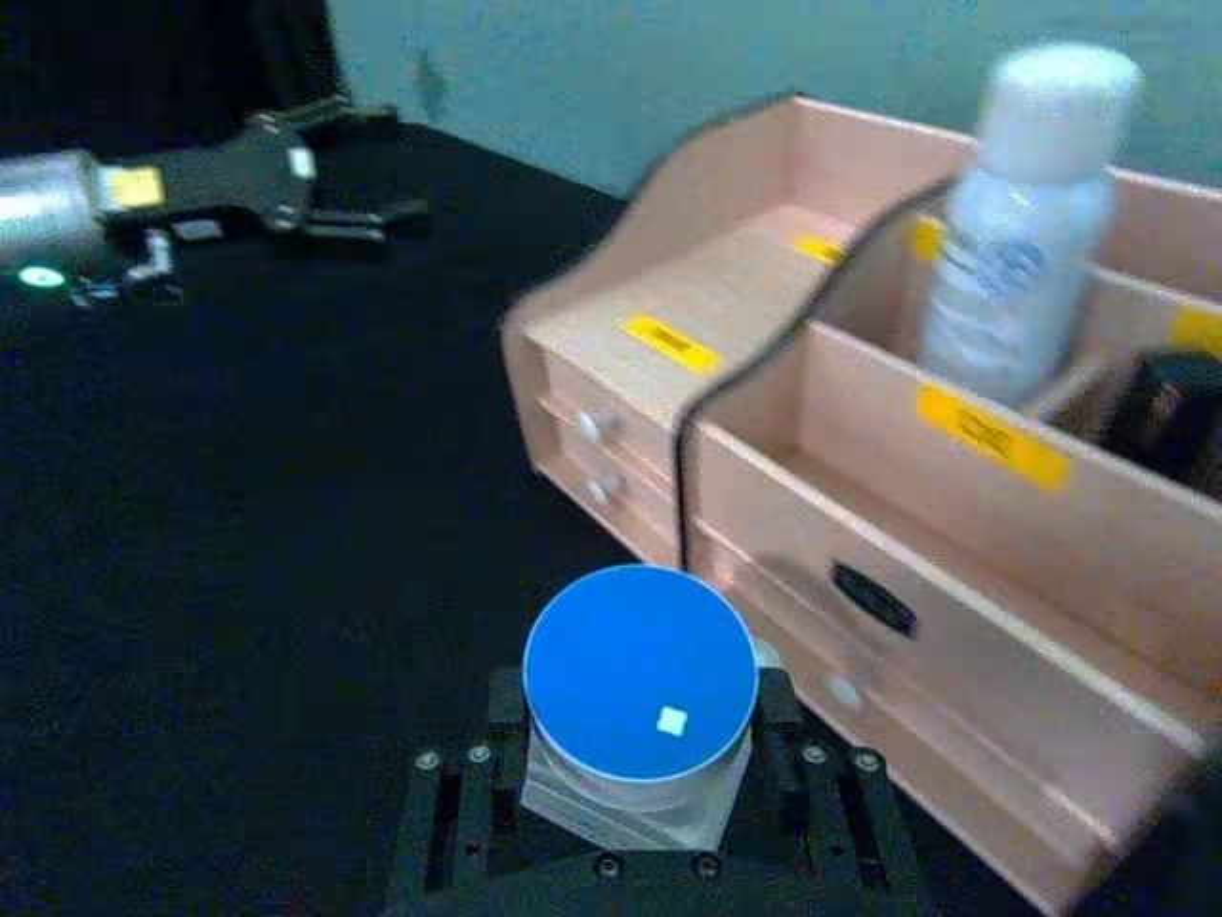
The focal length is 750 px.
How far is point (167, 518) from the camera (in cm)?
38.6
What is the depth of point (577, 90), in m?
0.617
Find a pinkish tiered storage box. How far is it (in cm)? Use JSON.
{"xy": [802, 409], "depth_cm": 29.8}
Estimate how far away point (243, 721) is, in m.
0.293
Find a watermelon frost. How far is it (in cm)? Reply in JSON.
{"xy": [640, 694], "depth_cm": 14.6}
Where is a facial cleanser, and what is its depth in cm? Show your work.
Pixel: (1022, 201)
Endpoints: (953, 193), (1100, 241)
Size in the image = sqrt((1100 - 953)^2 + (241 - 193)^2) = 155 px
Real size ≈ 4.3 cm
Distance from the camera = focal length * real size / size in the image = 750 * 4.3 / 155 = 20.8 cm
